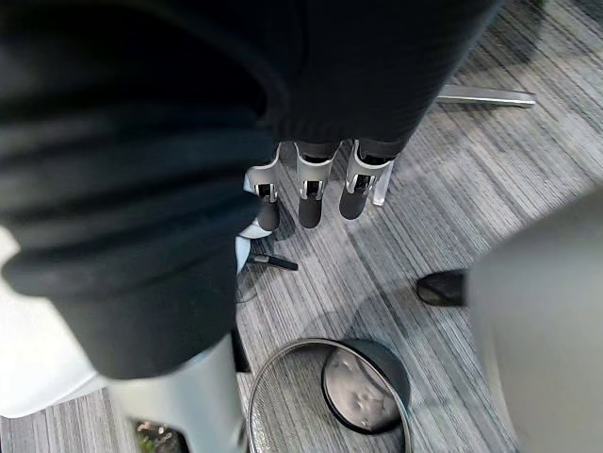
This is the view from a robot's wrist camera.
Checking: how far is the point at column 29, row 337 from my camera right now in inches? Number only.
16.8
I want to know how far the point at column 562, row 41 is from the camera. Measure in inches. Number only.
19.6
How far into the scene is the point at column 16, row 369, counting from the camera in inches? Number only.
17.5
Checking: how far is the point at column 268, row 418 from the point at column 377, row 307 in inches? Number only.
13.6
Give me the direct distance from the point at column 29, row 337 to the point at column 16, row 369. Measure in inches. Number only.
2.8
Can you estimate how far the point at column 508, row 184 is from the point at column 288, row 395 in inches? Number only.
23.5
